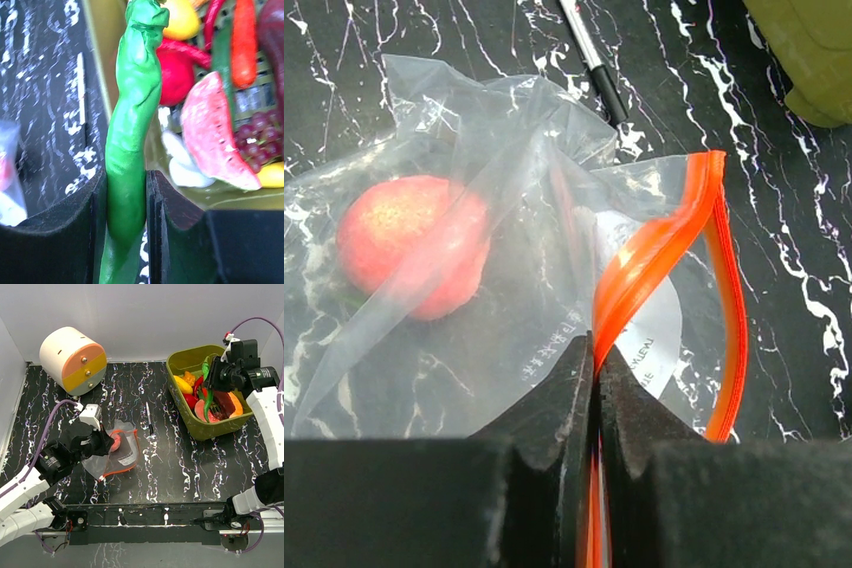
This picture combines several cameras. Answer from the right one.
> How far from the camera would you say the peach at [413, 245] is (millimeters)?
approx. 309 mm
> Who's closer to the camera, the orange zipper at [667, 235] or the thin black pen at [589, 53]?
the orange zipper
> Say which is nearer to the lens: the surface at [327, 237] or the surface at [647, 77].
the surface at [327, 237]
